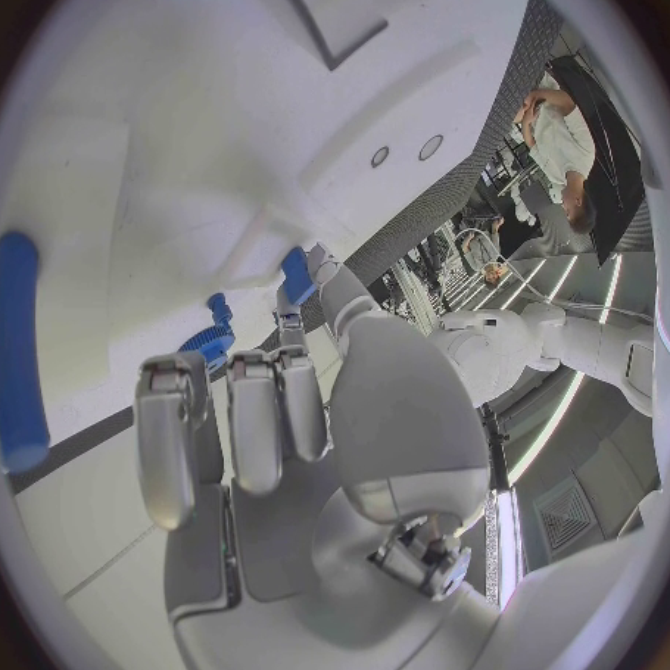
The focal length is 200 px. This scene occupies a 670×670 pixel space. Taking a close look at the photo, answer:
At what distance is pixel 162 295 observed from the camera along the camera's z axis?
3.28 inches

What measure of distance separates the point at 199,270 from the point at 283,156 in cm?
6.7

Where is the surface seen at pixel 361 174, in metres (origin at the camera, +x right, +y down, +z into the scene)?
(0.017, -0.083, 0.112)

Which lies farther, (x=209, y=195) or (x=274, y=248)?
(x=274, y=248)

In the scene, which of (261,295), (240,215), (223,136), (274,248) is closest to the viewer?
(223,136)

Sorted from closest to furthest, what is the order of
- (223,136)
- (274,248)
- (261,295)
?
(223,136), (274,248), (261,295)

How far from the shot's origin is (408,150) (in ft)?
0.368

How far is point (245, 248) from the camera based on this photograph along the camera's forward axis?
106 mm

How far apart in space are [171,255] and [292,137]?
67 millimetres

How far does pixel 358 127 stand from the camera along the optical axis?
0.075m

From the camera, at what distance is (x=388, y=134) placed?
8.9 cm

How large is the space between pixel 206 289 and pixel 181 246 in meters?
0.044

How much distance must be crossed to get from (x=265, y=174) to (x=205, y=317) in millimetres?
109

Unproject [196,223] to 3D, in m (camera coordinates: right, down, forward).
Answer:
(-0.059, -0.038, 0.068)

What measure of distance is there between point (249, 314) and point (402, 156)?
0.593ft

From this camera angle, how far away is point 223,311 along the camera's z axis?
0.129 meters

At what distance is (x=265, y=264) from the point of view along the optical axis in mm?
136

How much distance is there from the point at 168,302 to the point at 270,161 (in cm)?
8.6

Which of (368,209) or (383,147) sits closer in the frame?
(383,147)

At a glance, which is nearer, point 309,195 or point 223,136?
point 223,136

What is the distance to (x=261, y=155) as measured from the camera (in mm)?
62

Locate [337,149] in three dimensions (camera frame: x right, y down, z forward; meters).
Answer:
(0.002, -0.074, 0.082)

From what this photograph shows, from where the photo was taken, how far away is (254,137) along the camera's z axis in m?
0.054
